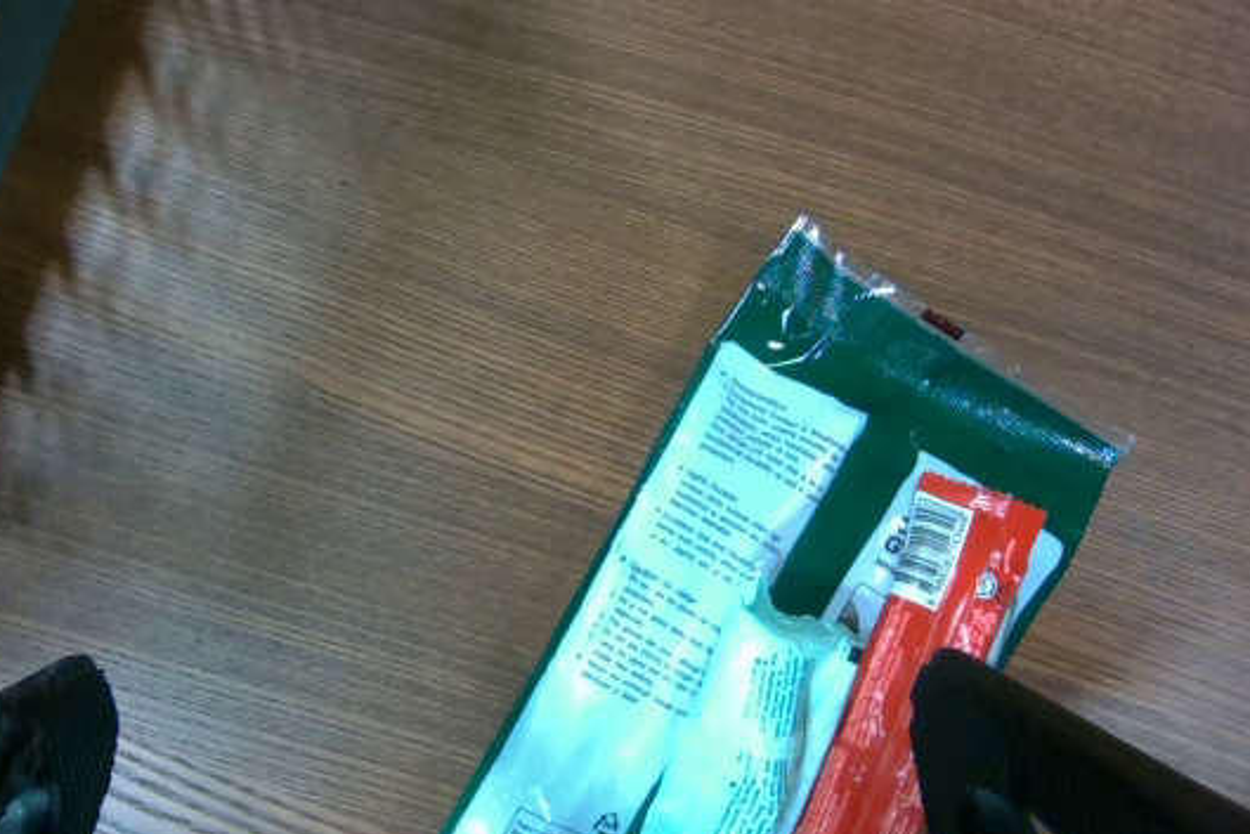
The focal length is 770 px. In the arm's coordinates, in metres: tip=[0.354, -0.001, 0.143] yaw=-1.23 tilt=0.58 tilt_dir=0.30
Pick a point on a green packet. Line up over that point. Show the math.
Green packet: at (847, 398)
Going straight down, the gripper lands at: (505, 592)
Offset right in the image ≈ 0.109 m
Offset up in the image ≈ 0.063 m
Image right, in the arm's axes = (cos(yaw), sin(yaw)) = (cos(-1.23), sin(-1.23)) = (0.334, -0.942)
Image up, in the arm's axes = (-sin(yaw), cos(yaw)) = (0.942, 0.334)
Move = offset right * image right + offset up * image up = 0.109 * (0.334, -0.942) + 0.063 * (0.942, 0.334) = (0.096, -0.082) m
Target = tip + move = (0.354, -0.001) + (0.096, -0.082) = (0.450, -0.083) m
Length of the move = sqrt(0.096^2 + (-0.082)^2) = 0.126 m
Lined up before the move (within 0.02 m)? 0.126 >= 0.02, so no
